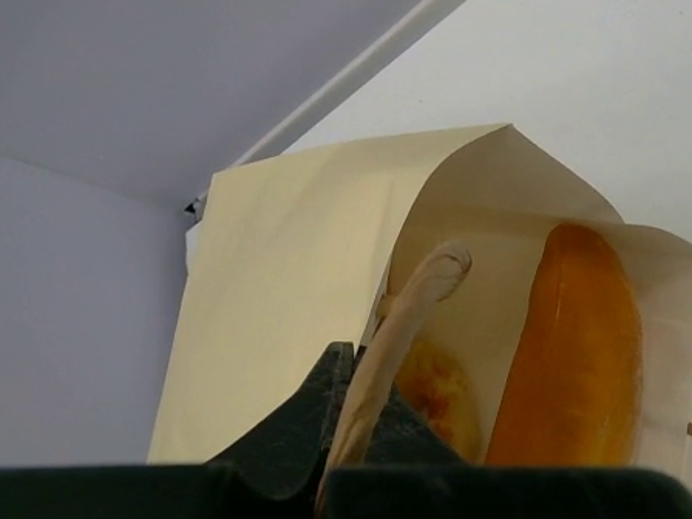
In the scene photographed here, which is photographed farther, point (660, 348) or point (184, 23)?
point (184, 23)

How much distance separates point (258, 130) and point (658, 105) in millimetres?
375

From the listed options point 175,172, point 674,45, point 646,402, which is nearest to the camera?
point 646,402

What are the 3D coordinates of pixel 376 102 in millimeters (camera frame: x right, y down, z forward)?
(23, -119, 465)

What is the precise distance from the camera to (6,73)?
478 millimetres

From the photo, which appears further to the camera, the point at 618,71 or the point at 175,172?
the point at 175,172

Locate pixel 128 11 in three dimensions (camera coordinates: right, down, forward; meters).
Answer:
(-0.155, -0.177, 0.448)

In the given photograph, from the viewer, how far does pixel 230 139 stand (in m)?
0.592

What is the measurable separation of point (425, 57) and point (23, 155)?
0.369 m

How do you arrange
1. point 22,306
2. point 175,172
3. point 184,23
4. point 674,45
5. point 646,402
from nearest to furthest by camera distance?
point 646,402
point 674,45
point 184,23
point 22,306
point 175,172

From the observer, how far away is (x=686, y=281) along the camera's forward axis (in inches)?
10.57

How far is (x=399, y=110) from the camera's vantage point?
1.460 feet

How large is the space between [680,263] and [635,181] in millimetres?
53

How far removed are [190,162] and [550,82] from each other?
0.376 m

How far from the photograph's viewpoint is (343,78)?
517mm

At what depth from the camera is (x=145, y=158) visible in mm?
593

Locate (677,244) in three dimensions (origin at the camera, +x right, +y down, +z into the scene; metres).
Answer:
(0.155, -0.007, 0.273)

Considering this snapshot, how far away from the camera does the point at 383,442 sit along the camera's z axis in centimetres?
8.4

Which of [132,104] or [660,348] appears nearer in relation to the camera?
[660,348]

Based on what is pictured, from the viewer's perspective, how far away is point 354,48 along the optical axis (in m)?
0.513

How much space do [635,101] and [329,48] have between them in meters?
0.273

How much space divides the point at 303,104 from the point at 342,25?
0.084 m

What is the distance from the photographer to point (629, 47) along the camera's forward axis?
0.325m
